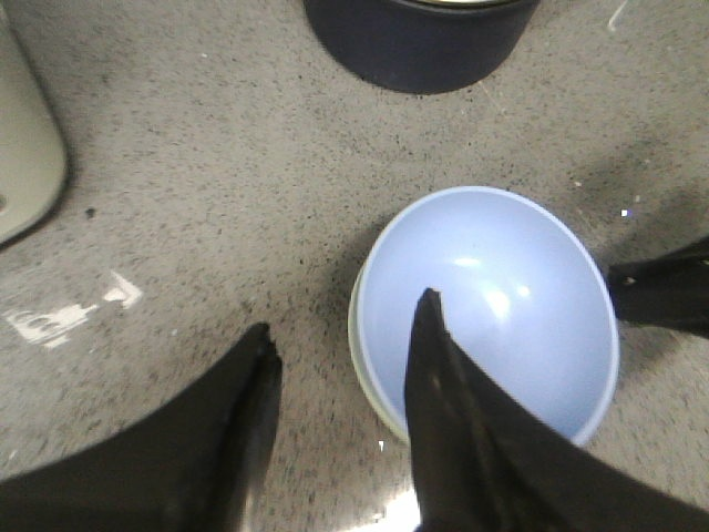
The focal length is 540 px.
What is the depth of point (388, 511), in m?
0.286
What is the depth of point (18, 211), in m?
0.283
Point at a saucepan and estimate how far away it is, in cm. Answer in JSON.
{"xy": [421, 38], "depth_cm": 31.9}
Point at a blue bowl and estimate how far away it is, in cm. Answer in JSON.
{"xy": [499, 300], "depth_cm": 31.9}
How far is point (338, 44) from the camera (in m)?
0.360
